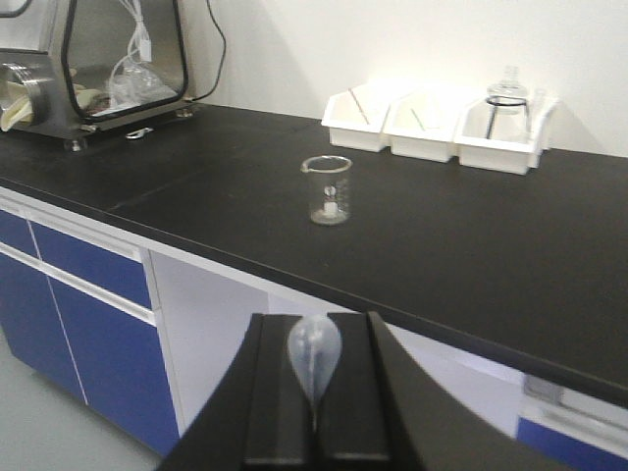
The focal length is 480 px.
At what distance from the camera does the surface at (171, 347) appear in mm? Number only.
996
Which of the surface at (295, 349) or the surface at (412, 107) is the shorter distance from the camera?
surface at (295, 349)
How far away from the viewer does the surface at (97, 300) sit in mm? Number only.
1050
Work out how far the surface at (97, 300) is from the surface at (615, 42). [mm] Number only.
1192
